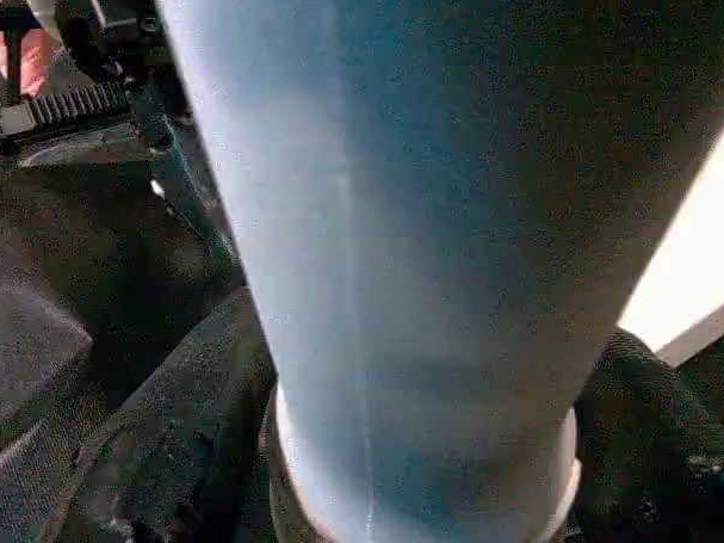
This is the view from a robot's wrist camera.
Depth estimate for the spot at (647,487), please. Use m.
It's about 0.064 m away.
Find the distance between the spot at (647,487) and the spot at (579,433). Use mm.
Straight line: 13 mm.
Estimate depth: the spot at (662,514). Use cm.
Approximately 6.1 cm.
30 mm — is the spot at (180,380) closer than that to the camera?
nope
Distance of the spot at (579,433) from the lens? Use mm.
The depth is 75 mm.
